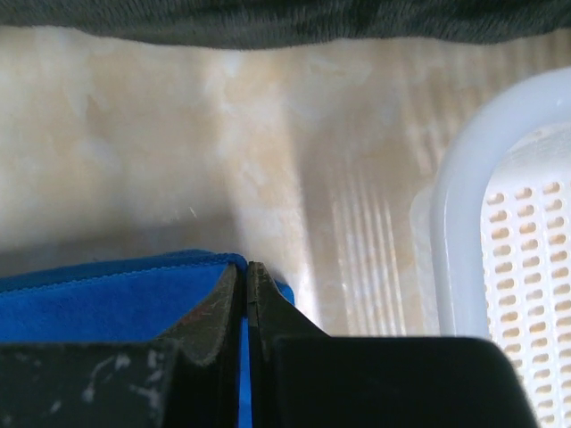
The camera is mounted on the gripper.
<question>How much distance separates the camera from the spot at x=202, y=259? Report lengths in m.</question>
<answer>0.19 m.</answer>
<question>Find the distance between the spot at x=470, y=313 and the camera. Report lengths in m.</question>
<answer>0.11 m.</answer>
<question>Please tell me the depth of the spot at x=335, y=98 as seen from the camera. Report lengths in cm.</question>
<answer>20 cm.</answer>
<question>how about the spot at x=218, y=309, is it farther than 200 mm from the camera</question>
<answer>No.</answer>
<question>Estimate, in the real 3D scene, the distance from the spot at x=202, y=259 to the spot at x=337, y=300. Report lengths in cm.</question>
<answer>8 cm.</answer>
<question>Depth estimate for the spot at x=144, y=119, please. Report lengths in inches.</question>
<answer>8 in.</answer>
